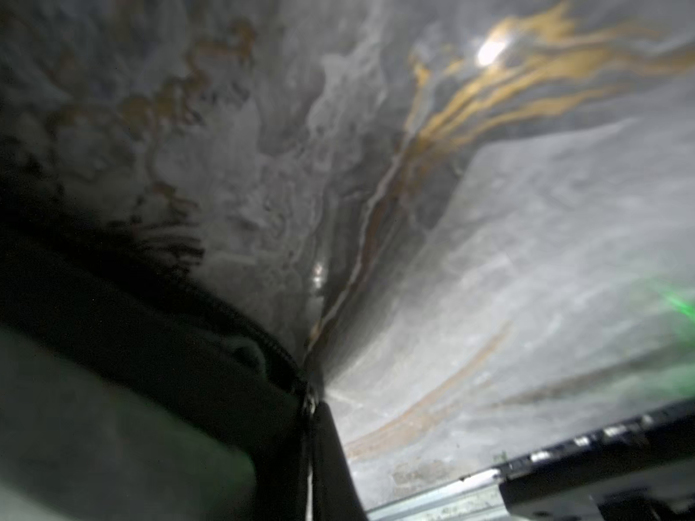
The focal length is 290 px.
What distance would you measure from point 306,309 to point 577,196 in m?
0.059

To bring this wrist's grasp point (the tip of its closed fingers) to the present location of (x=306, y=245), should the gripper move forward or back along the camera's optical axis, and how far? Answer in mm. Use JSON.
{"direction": "back", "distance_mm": 33}

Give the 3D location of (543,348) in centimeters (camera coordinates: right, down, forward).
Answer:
(5.3, 2.2, 8.6)

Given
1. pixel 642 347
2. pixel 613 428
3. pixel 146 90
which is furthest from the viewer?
pixel 613 428

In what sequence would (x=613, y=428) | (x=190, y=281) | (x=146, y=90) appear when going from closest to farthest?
1. (x=146, y=90)
2. (x=190, y=281)
3. (x=613, y=428)

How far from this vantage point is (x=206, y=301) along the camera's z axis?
70mm

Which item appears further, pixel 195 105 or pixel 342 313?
pixel 342 313

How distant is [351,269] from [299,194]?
20mm

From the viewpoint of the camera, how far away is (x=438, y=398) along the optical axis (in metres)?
0.101

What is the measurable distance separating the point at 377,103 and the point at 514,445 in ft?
0.438

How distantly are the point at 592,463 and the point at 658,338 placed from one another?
3.12 inches

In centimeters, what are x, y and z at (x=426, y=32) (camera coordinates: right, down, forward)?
(1.1, -3.0, 4.2)

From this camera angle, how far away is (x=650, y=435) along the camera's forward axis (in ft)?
0.385

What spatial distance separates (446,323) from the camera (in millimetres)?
78

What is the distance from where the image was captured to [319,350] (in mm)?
84

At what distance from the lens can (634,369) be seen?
0.308 ft

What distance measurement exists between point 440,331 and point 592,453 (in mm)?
103

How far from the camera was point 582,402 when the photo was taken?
4.12 inches

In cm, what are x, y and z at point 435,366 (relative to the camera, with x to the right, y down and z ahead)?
(2.5, 2.9, 8.9)

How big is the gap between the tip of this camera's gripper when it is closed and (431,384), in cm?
3.8

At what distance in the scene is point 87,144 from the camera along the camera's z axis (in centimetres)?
4.6

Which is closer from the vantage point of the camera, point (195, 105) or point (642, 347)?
point (195, 105)

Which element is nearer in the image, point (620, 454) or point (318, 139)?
point (318, 139)

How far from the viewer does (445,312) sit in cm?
7.6

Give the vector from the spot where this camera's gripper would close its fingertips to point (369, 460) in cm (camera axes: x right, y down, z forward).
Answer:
(1.9, 3.2, 3.6)

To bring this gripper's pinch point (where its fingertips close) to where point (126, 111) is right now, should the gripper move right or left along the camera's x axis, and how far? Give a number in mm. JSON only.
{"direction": "left", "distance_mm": 26}

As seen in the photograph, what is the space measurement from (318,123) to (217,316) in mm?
52
